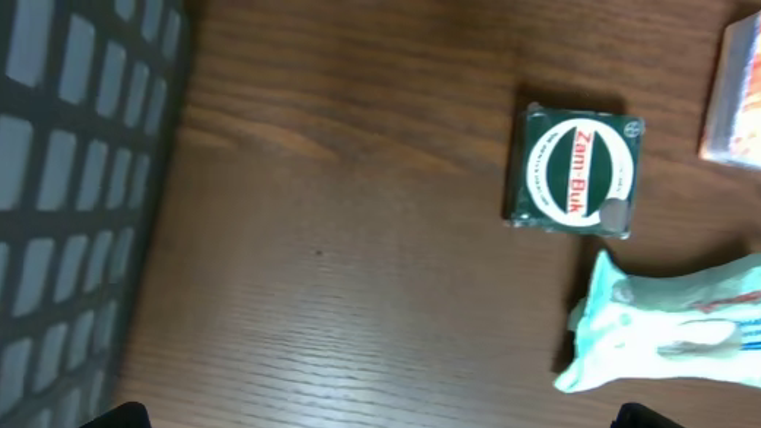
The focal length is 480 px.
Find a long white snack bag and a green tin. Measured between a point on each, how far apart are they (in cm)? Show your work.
Long white snack bag: at (697, 326), depth ≈ 23.9 cm
Green tin: at (576, 146), depth ≈ 24.4 cm
Gap across the image ≈ 11.0 cm
Depth gap = 24.4 - 23.9 = 0.5 cm
Total distance = sqrt(gap across the image^2 + depth gap^2) = sqrt(11.0^2 + 0.5^2) = 11.0 cm
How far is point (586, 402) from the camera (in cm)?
28.2
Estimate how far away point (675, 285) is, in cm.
25.4
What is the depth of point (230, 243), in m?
0.276
